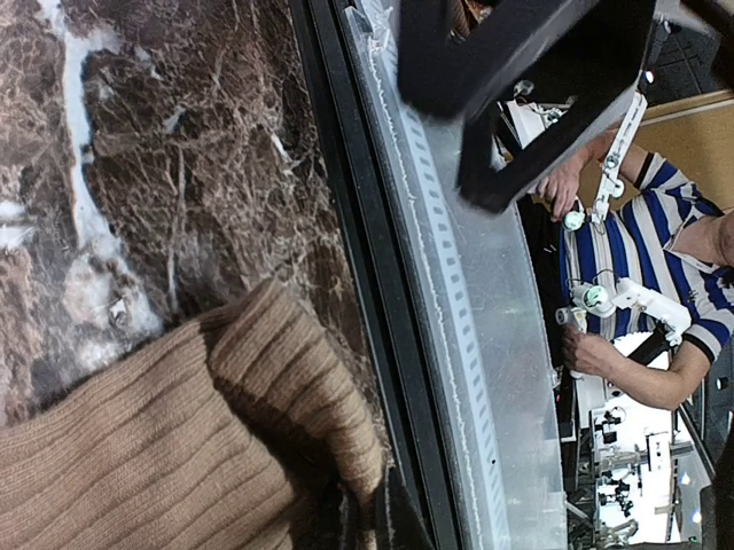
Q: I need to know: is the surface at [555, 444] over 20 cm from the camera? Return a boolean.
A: True
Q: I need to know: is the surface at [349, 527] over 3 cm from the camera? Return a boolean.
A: True
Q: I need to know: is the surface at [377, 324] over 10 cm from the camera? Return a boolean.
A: True
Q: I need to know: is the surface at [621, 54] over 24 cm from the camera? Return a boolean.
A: False
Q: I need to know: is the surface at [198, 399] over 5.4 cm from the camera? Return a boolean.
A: True
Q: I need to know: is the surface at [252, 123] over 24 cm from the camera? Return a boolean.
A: False
